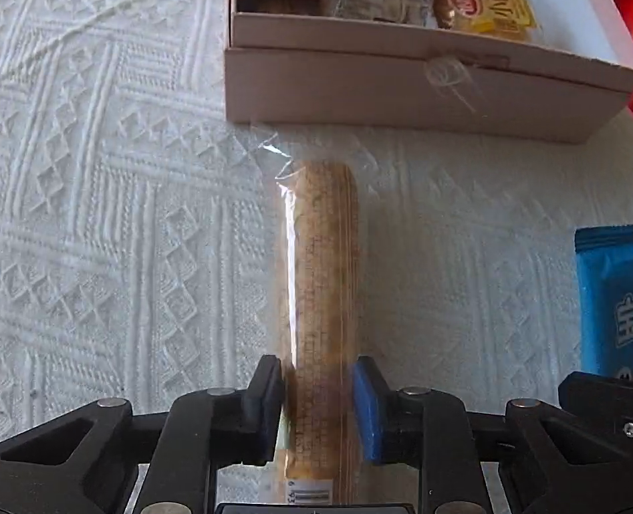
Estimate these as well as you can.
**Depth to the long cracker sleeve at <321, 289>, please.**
It's about 14.5 cm away.

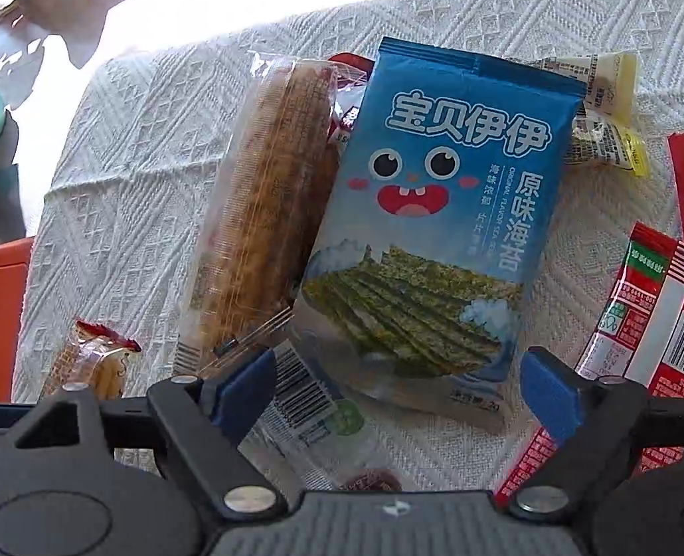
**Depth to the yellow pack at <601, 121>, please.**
It's about 19.3 cm away.

